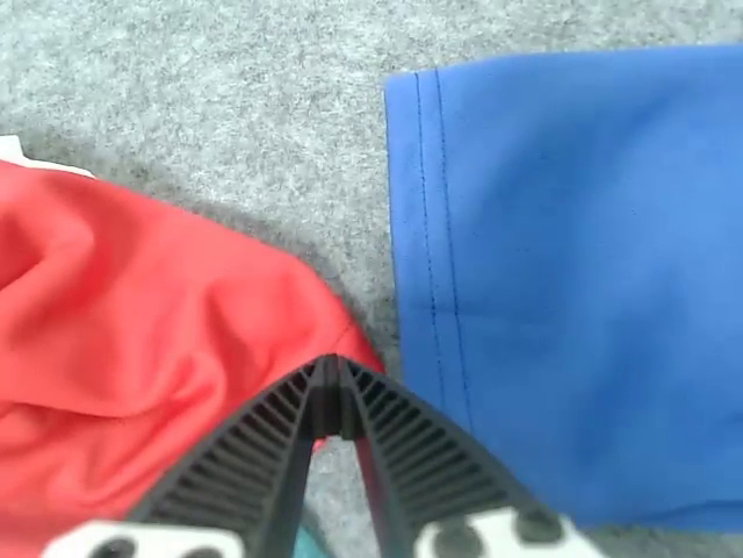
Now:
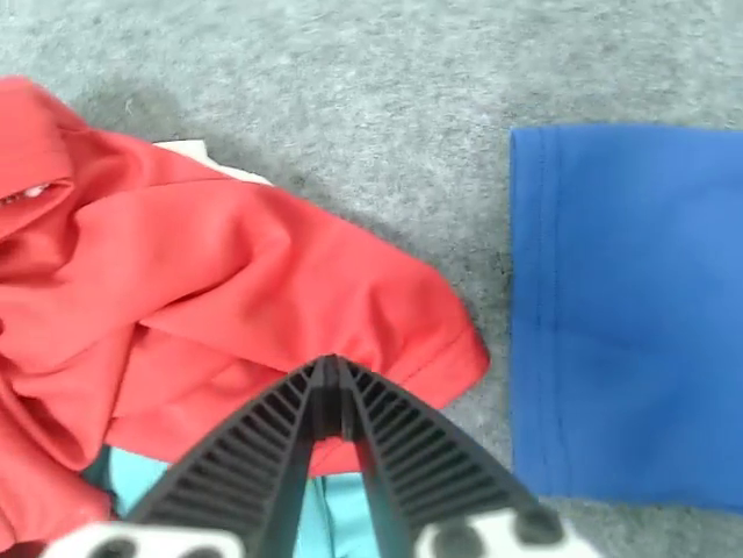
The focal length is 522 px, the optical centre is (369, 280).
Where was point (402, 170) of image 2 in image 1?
[264, 146]
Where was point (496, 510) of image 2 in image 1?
on the gripper
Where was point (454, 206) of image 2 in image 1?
[329, 182]
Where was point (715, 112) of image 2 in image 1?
[627, 38]
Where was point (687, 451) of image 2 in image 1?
[637, 459]
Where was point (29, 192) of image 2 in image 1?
out of view
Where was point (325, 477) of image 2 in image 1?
hidden
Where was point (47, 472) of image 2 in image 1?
out of view
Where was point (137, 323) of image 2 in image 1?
out of view
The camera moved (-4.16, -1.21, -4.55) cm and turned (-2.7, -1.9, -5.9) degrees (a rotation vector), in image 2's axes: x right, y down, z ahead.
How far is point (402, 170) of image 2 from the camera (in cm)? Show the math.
Same point in image 1: (264, 146)
Lens distortion: small
Without the rotation = (264, 146) rotated by (2.7, 1.9, 5.9) degrees = (296, 111)
Parallax in x = 296 - 402 = -106 px
Pixels from centre = 296 - 369 = -73 px
Depth = (focal length * move right - pixels from centre * move ahead) / parallax = (522 * (-4.16) - (-73) * (-4.55)) / (-106) = (-2171.52 - 332.15) / (-106) = -2503.67 / (-106) = 23.6 cm
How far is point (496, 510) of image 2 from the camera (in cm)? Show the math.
Same point in image 1: it moves with the camera, so can't triangulate
Depth ≈ 8.1 cm
